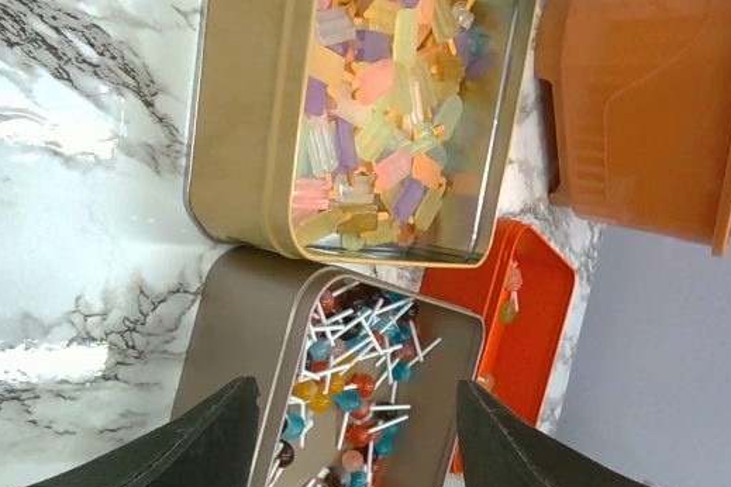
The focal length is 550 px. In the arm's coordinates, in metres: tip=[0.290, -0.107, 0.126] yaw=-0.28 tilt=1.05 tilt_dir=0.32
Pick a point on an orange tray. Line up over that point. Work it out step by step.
Orange tray: pixel (521, 349)
Spot straight below the gripper: (119, 311)
Error right in the picture ≈ 0.380 m
Error up in the picture ≈ -0.145 m
Picture right, in the arm's axes = (cos(yaw), sin(yaw)) = (cos(-0.28), sin(-0.28)) = (0.961, -0.276)
Picture up, in the arm's axes = (-sin(yaw), cos(yaw)) = (0.276, 0.961)
Move = error right × picture right + error up × picture up = 0.380 × (0.961, -0.276) + (-0.145) × (0.276, 0.961) = (0.325, -0.244) m
New position = tip + move = (0.290, -0.107) + (0.325, -0.244) = (0.615, -0.351) m
Length of the move = √(0.325² + (-0.244)²) = 0.406 m
Lined up to begin with (within 0.02 m)? 0.406 ≥ 0.02, so no
